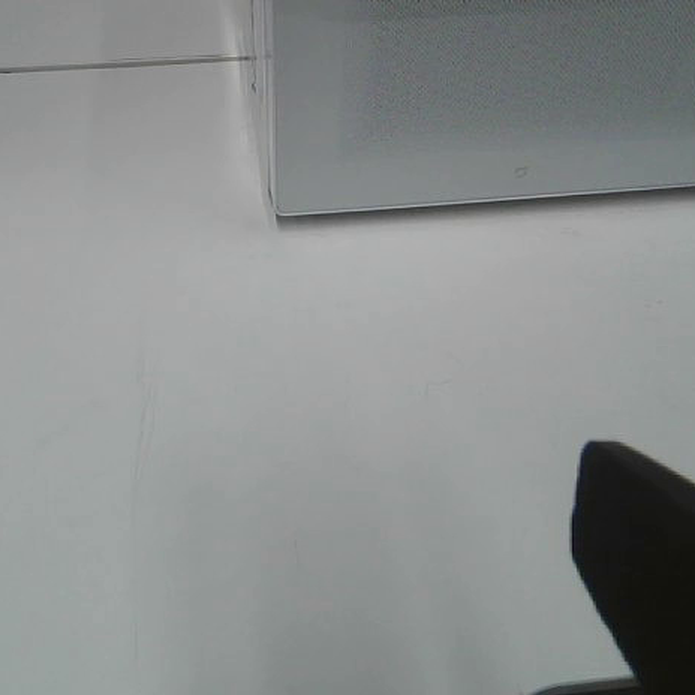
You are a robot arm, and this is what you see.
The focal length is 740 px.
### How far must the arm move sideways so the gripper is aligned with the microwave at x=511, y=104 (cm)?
15.0 cm to the right, roughly.

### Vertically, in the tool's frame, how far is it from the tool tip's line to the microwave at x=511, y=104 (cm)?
That's 3.7 cm up, gripper frame.

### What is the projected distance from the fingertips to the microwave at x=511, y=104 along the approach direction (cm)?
38.5 cm in the pointing direction.

